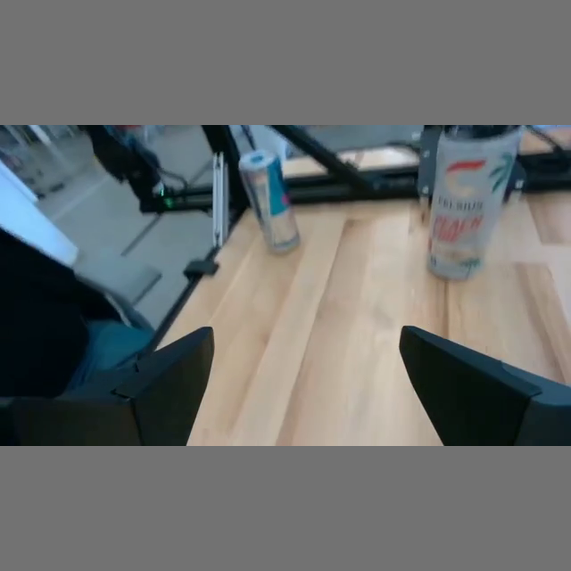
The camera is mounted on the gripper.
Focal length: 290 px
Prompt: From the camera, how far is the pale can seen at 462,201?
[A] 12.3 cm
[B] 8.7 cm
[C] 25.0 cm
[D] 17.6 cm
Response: [C] 25.0 cm

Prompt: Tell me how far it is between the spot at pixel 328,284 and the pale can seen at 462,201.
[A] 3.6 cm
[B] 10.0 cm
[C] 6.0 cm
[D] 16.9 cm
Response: [D] 16.9 cm

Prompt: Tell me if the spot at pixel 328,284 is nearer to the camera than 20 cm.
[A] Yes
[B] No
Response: [B] No

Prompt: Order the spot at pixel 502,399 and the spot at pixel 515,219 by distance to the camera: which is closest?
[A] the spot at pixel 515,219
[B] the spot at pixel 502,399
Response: [B] the spot at pixel 502,399

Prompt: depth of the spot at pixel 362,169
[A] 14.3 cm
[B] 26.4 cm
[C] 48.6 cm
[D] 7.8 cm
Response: [C] 48.6 cm

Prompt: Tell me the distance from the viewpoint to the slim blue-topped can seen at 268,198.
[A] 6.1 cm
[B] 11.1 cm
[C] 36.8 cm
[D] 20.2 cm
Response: [C] 36.8 cm

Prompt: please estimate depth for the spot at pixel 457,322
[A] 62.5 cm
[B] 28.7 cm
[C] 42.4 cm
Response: [B] 28.7 cm

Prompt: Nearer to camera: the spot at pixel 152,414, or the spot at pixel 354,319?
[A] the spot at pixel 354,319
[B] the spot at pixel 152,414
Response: [B] the spot at pixel 152,414

